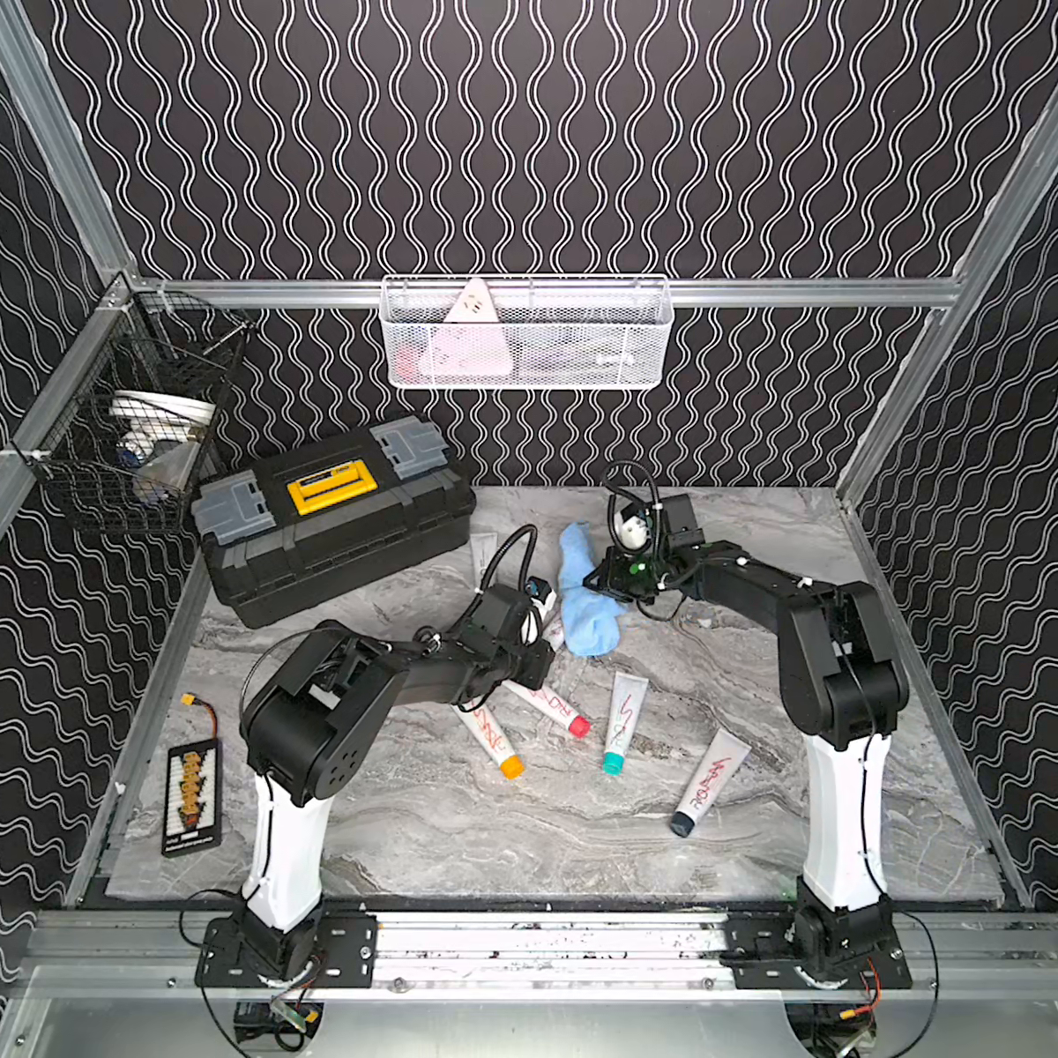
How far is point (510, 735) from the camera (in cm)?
92.6
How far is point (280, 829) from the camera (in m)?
0.572
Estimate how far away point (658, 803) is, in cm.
87.2
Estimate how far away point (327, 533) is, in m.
0.963
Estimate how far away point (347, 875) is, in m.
0.816
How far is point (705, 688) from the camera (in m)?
0.977
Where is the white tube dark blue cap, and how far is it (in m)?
(727, 750), 0.910 m
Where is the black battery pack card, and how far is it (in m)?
(194, 824), 0.839 m
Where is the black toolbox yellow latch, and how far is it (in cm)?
(325, 523), 96.3 cm
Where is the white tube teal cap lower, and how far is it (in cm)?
(629, 690), 96.2 cm
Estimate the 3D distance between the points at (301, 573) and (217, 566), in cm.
11.8
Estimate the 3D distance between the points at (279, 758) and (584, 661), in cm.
56.4
